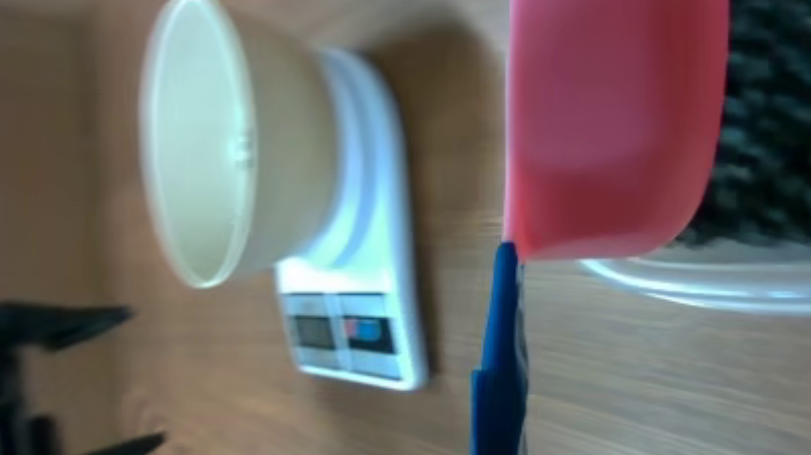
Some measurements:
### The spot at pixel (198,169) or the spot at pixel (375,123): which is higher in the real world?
It's the spot at pixel (198,169).

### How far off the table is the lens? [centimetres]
It's 23.8 cm up.

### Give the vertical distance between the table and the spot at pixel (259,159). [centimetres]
It's 9.9 cm up.

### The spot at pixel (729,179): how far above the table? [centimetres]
It's 4.8 cm up.

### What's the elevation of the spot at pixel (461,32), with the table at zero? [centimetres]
It's 0.0 cm up.

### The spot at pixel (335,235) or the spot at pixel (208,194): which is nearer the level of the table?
The spot at pixel (335,235) is lower.

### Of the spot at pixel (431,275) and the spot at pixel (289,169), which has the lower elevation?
It's the spot at pixel (431,275).

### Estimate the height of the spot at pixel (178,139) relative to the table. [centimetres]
Its height is 8.7 cm.

